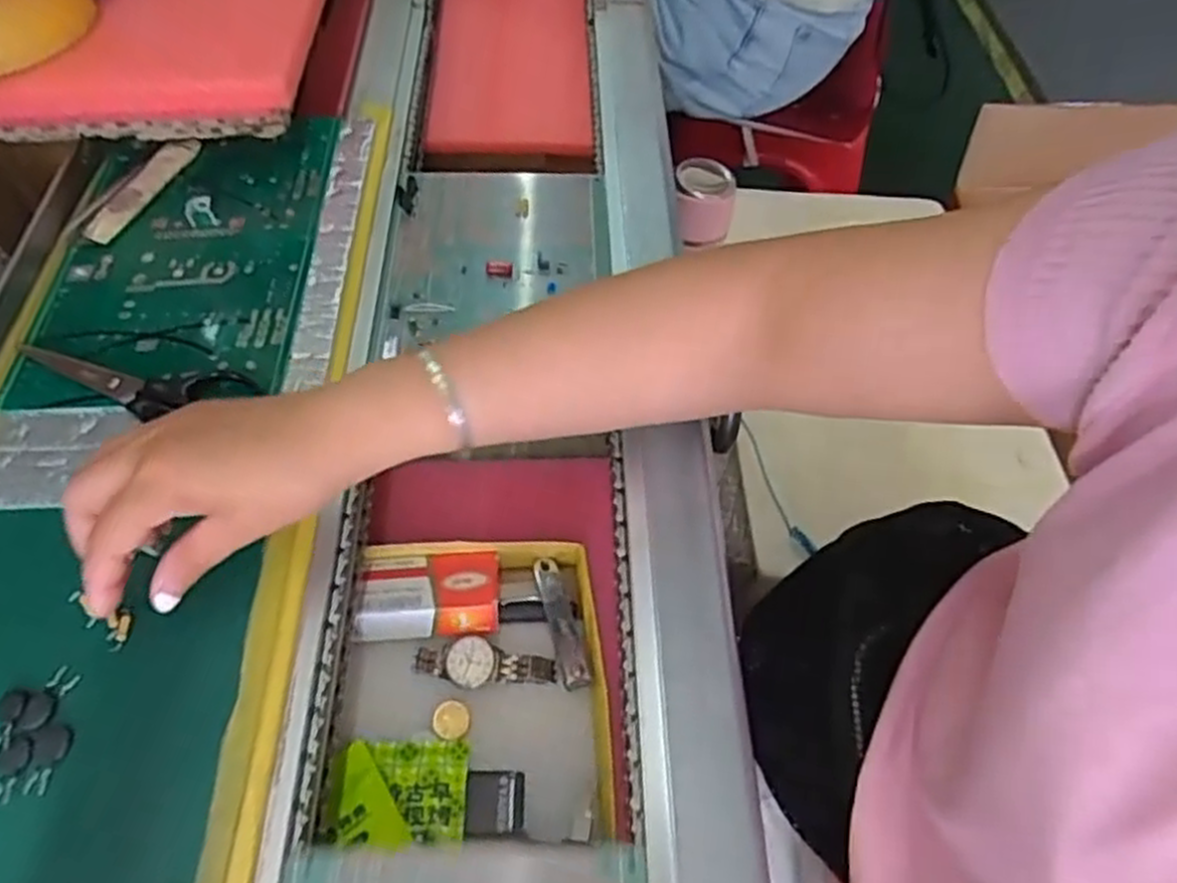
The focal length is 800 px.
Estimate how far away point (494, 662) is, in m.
0.436
